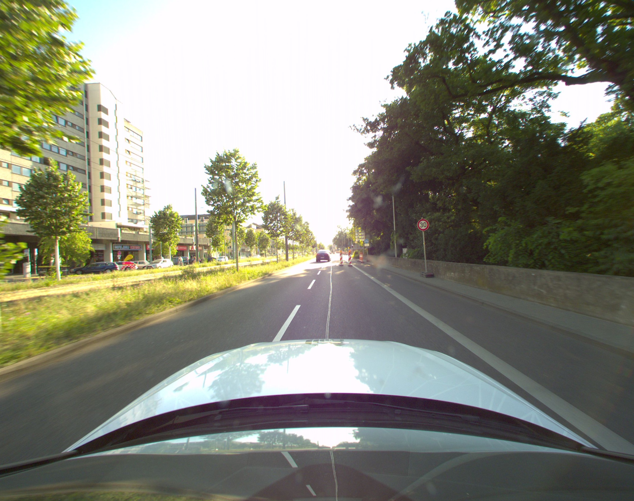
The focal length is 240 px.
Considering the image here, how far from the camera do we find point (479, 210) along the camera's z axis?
8.93 meters

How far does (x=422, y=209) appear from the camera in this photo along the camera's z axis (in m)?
14.4

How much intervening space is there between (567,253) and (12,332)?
11.5 meters

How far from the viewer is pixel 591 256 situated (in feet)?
18.4

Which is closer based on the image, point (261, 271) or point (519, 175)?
point (519, 175)

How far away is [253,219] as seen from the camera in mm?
14222

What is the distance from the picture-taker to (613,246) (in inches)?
201

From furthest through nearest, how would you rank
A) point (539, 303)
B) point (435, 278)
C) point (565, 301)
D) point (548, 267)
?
point (435, 278), point (548, 267), point (539, 303), point (565, 301)

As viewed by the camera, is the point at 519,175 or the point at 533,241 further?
the point at 519,175

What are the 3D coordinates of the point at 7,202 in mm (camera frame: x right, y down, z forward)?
(-47795, -6936, 36120)

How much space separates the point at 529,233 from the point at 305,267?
18.1 metres

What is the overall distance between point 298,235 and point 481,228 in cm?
2593

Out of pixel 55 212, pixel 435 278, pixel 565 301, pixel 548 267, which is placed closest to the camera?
pixel 565 301

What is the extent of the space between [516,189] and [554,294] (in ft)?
12.6

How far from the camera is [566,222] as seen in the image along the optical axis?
6.15 m

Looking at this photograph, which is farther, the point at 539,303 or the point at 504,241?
the point at 504,241

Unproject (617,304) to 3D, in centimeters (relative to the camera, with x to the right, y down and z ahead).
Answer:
(521, 96, 417)

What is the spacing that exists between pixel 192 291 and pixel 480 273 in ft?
31.3

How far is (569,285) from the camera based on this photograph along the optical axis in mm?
5025

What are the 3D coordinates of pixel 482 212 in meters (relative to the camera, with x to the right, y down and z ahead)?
(5.95, -1.33, 8.78)

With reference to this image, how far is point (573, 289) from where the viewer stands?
195 inches

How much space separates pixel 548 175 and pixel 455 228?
634 centimetres

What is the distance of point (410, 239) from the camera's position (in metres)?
15.6
